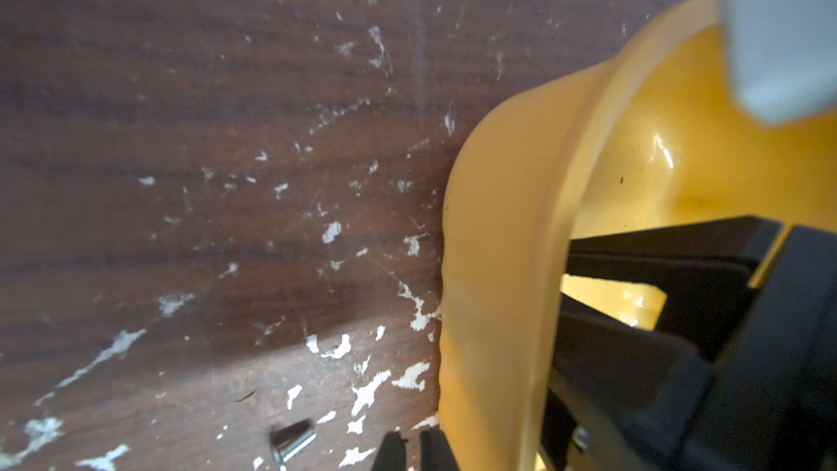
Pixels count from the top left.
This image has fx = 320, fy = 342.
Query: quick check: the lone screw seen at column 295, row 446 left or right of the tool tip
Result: Left.
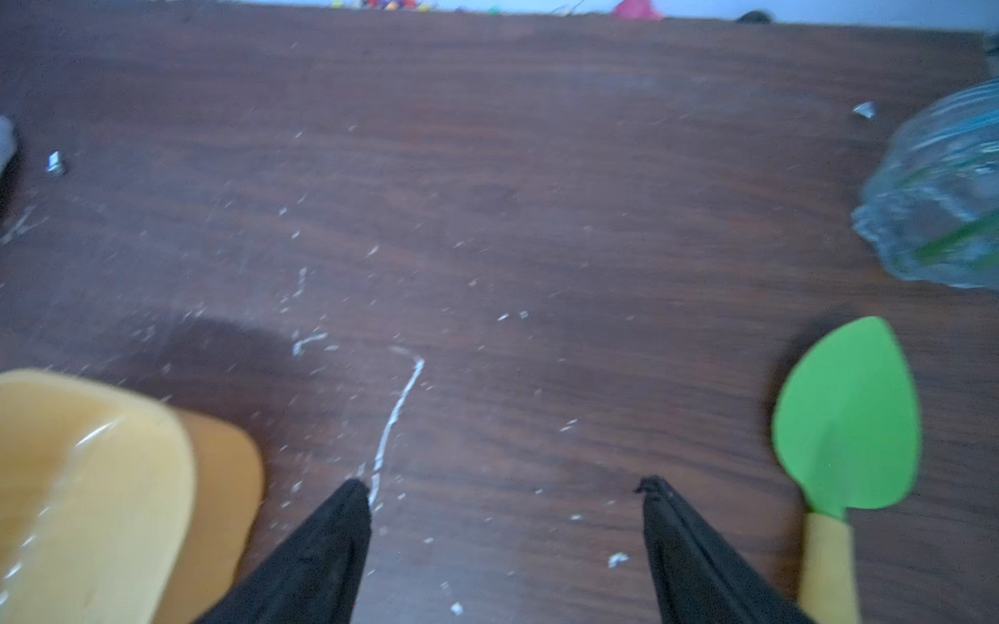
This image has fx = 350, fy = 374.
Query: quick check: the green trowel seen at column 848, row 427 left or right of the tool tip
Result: Right.
